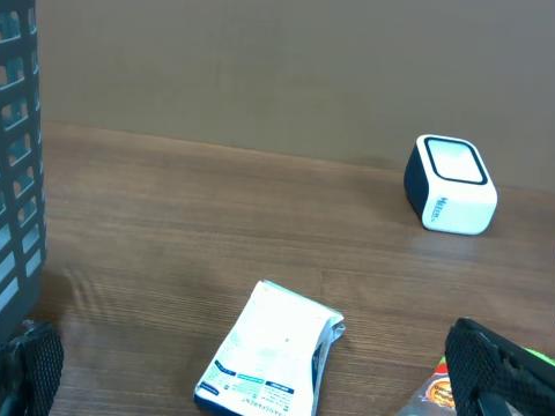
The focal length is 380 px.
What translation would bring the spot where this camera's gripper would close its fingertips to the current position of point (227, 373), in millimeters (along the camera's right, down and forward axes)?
(-28, 78, 155)

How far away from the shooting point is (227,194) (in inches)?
19.35

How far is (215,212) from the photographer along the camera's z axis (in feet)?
1.486

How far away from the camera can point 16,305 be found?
10.13 inches

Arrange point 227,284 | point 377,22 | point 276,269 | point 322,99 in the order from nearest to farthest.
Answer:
point 227,284
point 276,269
point 377,22
point 322,99

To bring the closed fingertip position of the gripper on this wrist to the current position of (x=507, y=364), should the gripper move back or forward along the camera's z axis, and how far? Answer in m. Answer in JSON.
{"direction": "back", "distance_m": 0.020}

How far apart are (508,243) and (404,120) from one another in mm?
229

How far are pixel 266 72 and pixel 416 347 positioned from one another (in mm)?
420

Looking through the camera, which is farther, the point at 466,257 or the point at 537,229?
the point at 537,229

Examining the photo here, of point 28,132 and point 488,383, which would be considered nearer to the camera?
point 488,383

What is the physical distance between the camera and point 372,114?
1.939ft

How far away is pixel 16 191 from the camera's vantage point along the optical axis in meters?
0.244

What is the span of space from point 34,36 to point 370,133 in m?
0.491

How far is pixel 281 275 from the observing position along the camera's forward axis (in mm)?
376

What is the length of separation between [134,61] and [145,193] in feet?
0.749

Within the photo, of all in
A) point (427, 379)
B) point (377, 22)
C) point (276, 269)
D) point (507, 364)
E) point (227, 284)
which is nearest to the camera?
point (507, 364)

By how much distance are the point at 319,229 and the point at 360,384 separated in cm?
20.1

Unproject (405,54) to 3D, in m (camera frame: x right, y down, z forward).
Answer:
(0.181, -0.219, 0.544)

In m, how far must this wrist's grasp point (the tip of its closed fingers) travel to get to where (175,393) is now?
0.197

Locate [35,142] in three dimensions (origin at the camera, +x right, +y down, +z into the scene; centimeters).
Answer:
(-15.9, -4.3, 23.5)

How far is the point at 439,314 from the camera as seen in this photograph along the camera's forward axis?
0.364m

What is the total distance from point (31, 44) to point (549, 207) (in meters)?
0.700

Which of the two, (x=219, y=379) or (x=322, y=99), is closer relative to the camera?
(x=219, y=379)

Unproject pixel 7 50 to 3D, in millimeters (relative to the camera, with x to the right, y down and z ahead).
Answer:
(-141, -83, 187)

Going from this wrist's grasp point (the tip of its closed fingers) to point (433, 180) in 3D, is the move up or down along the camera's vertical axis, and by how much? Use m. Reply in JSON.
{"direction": "up", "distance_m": 0.068}

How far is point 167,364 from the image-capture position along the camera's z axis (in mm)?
272

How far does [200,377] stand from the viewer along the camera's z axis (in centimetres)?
26.8
